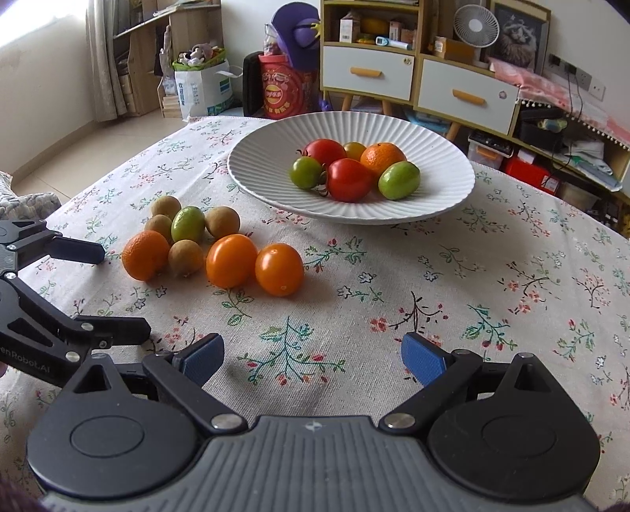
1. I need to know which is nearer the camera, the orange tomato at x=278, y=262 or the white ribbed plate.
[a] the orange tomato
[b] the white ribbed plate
[a] the orange tomato
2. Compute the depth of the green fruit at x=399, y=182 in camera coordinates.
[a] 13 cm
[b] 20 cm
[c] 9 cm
[b] 20 cm
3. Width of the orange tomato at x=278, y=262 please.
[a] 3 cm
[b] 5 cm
[a] 3 cm
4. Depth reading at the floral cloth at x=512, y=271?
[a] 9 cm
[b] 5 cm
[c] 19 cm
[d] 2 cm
[c] 19 cm
